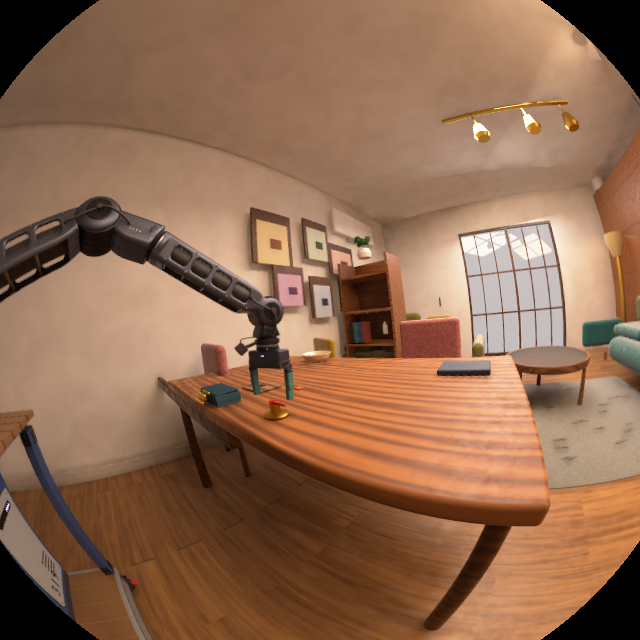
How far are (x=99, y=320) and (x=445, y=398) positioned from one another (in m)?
2.063

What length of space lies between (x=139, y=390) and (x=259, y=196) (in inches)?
91.06

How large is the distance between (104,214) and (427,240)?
4.940 meters

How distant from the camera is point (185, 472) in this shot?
1270 millimetres

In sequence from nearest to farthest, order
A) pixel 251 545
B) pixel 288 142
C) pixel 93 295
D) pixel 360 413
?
pixel 360 413
pixel 251 545
pixel 93 295
pixel 288 142

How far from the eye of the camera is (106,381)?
3.817 feet

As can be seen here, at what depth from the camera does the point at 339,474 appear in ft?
1.148

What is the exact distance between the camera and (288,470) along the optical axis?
54.57 inches

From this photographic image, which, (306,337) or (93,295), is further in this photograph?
(306,337)

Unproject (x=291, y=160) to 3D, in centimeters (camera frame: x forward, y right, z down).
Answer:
(240.6, -35.0, -196.0)

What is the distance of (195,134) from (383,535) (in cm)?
336.4

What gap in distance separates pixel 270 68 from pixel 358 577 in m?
3.055

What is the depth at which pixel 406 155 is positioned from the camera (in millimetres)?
2347

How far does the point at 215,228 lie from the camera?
1968 mm

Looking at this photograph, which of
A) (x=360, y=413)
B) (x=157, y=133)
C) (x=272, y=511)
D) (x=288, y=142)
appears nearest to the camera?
(x=360, y=413)

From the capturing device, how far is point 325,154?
2347mm

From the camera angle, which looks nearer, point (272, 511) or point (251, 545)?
point (251, 545)

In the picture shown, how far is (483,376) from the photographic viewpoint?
0.700 m

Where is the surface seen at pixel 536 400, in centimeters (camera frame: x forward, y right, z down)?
(150.4, 212.7, 79.1)

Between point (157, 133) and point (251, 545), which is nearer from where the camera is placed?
point (251, 545)

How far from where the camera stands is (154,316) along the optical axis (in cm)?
152.1

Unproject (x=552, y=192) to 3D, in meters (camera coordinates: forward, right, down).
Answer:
(2.332, 4.351, -2.386)

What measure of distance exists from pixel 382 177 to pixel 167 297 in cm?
315.7
